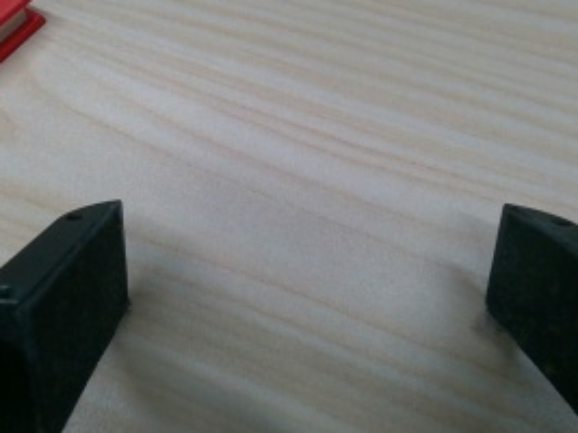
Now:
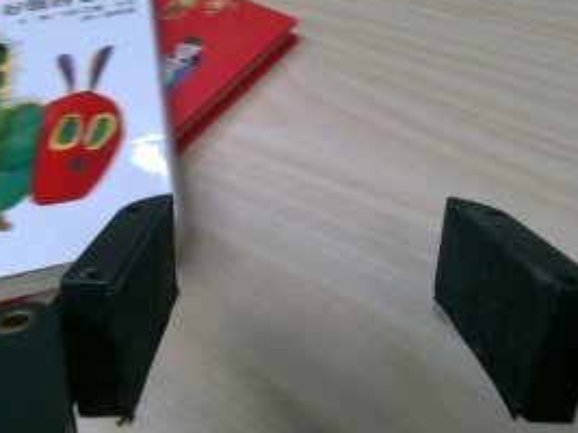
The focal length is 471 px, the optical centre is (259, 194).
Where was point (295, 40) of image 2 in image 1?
[41, 21]
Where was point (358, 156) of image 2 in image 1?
[101, 179]
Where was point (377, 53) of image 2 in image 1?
[145, 34]
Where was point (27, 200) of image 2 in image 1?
out of view
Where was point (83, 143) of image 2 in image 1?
out of view
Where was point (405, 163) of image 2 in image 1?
[162, 184]
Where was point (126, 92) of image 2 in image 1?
out of view
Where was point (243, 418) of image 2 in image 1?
out of view
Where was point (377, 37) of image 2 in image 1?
[147, 14]
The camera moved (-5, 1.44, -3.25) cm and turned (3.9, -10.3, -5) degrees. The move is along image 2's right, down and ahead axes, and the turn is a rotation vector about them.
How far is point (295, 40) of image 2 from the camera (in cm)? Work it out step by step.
Same point in image 1: (41, 21)
Lens distortion: small
Corrected for the turn = (41, 21) rotated by (-3.9, 10.3, 5) degrees = (153, 52)
Parallax in x = 153 − 295 = -142 px
Pixels from centre = 153 − 259 = -106 px
Depth = (focal length × move right − pixels from centre × move ahead) ÷ parallax = (471 × (-5) − (-106) × (-3.25)) ÷ (-142) = (-2355 − 344.5) ÷ (-142) = -2699.5 ÷ (-142) = 19.0 cm
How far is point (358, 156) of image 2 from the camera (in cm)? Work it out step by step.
Same point in image 1: (101, 179)
Lens distortion: small
Corrected for the turn = (101, 179) rotated by (-3.9, 10.3, 5) degrees = (191, 202)
Parallax in x = 191 − 358 = -167 px
Pixels from centre = 191 − 259 = -68 px
Depth = (focal length × move right − pixels from centre × move ahead) ÷ parallax = (471 × (-5) − (-68) × (-3.25)) ÷ (-167) = (-2355 − 221) ÷ (-167) = -2576 ÷ (-167) = 15.4 cm
